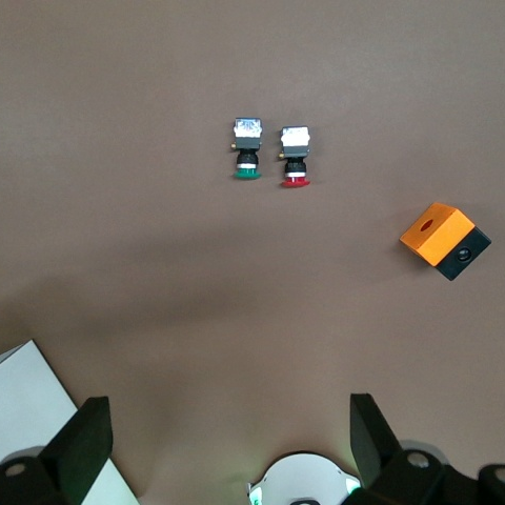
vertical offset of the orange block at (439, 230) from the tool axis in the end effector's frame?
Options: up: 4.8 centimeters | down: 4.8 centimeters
up: 4.8 centimeters
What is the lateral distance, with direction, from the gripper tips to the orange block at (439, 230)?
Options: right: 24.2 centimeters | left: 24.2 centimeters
right: 24.2 centimeters
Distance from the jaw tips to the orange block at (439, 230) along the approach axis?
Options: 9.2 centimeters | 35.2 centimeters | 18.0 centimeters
35.2 centimeters
